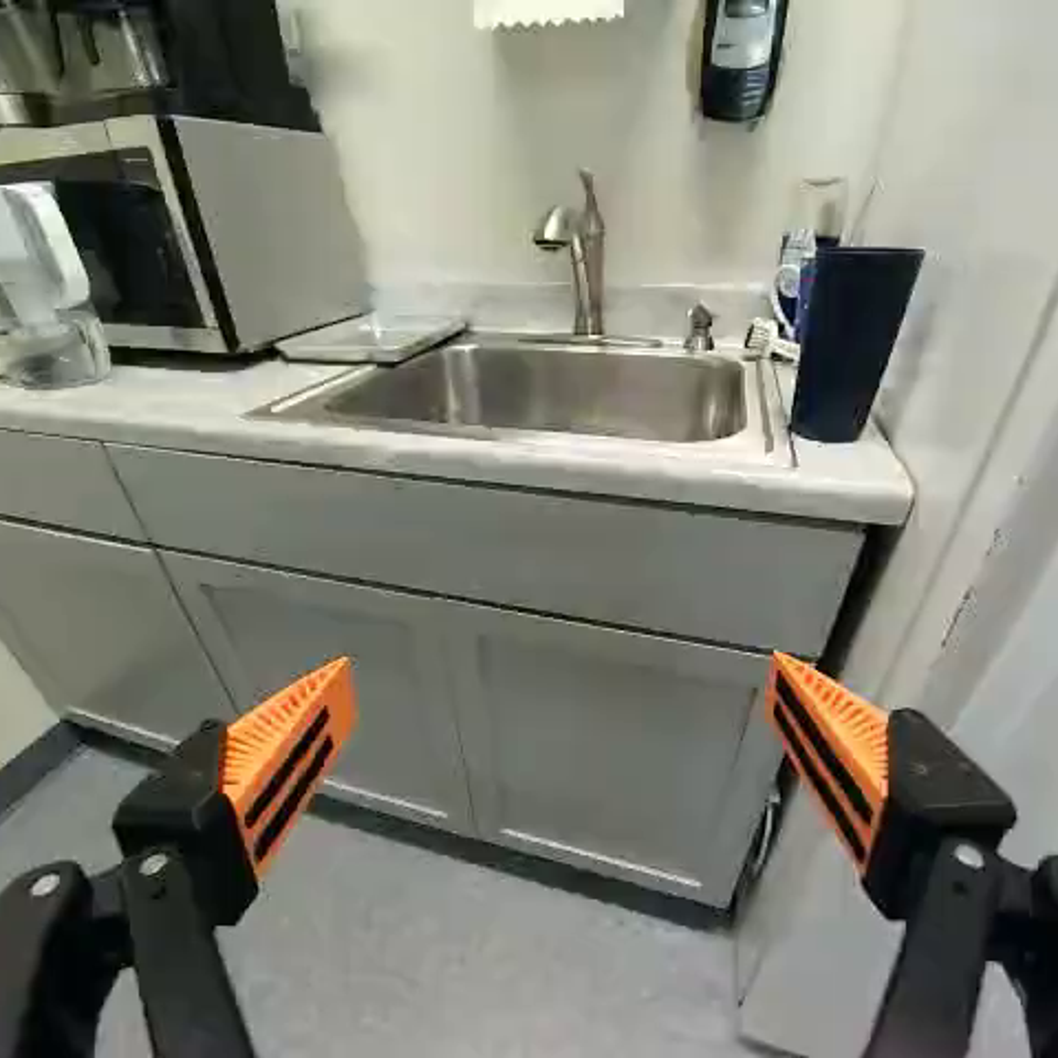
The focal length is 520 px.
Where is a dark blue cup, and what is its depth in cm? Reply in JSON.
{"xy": [856, 340], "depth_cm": 47.0}
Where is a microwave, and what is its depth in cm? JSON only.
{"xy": [195, 232], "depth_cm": 70.6}
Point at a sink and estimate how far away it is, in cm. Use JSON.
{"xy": [558, 395], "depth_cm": 93.5}
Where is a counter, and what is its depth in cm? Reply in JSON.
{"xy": [186, 402], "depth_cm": 69.6}
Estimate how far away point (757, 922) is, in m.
0.763
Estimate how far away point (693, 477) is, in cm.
49.4
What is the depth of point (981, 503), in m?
0.339
